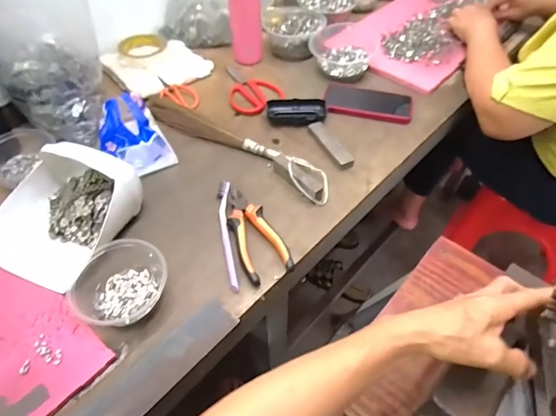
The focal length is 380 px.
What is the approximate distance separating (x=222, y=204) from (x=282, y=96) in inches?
10.86

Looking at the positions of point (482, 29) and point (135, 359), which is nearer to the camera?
point (135, 359)

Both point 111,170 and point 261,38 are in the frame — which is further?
point 261,38

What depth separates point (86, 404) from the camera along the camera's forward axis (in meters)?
0.40

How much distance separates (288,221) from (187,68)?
1.364 ft

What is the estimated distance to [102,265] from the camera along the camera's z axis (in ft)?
1.58

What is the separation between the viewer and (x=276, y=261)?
0.50 meters

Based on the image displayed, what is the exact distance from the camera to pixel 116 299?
1.521 ft

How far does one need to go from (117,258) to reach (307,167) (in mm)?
303

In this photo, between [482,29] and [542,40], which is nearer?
[542,40]

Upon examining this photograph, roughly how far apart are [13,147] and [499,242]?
4.565ft

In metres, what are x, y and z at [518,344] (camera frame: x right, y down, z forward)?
(0.252, 0.143, 0.388)

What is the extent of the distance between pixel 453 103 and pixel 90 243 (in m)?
0.67

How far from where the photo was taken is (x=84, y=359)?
1.367 ft

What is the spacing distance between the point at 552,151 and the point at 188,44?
0.78 metres

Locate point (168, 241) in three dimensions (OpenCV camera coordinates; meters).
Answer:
(-0.149, 0.046, 0.518)

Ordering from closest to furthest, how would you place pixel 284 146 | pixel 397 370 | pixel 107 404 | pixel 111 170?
pixel 107 404 → pixel 397 370 → pixel 111 170 → pixel 284 146

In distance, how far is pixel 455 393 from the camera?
1.190ft

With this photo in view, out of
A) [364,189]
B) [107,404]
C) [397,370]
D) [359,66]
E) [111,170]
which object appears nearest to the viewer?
[107,404]

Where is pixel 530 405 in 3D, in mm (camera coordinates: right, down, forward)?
(229, 180, 334)

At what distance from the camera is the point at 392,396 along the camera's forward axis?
427 mm

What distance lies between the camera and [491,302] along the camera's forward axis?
333mm

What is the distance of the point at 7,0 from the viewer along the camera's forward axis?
53.8 cm
